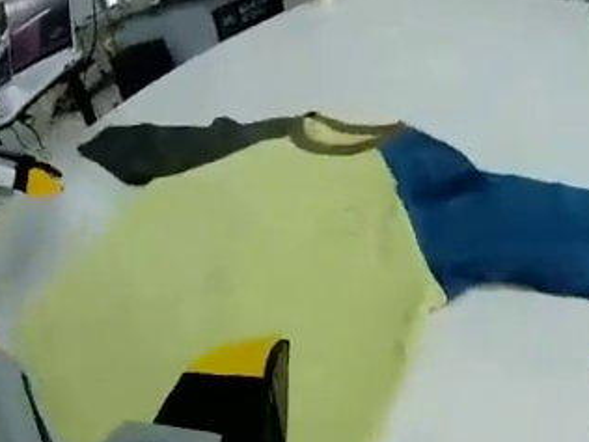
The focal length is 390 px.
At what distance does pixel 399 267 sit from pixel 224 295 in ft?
0.356

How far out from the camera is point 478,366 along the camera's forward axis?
0.156m

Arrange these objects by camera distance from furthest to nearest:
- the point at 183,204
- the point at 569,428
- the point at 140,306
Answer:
1. the point at 183,204
2. the point at 140,306
3. the point at 569,428

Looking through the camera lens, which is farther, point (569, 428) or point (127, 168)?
point (127, 168)

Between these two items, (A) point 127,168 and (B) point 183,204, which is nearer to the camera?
(B) point 183,204

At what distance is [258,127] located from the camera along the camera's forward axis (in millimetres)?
333

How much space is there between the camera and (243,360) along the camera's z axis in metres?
0.102

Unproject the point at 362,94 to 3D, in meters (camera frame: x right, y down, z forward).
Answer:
(0.054, -0.104, 0.310)

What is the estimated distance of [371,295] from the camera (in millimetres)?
199

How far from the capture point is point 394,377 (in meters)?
0.169

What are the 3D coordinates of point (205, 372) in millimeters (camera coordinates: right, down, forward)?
(-26, 40, 99)

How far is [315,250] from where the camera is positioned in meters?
0.231

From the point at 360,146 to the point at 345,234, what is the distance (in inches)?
2.88

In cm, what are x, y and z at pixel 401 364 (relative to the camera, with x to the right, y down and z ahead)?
(4.5, 6.8, 17.1)

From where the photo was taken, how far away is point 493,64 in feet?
0.899

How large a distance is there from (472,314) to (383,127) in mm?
154

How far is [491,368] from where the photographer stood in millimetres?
153

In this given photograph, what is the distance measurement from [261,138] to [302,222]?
0.104m

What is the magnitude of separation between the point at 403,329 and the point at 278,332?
68 mm

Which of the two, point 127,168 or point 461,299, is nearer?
point 461,299

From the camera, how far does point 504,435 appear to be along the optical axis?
0.439ft

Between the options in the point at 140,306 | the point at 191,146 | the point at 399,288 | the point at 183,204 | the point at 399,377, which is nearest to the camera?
the point at 399,377

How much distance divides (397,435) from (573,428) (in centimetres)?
7.6
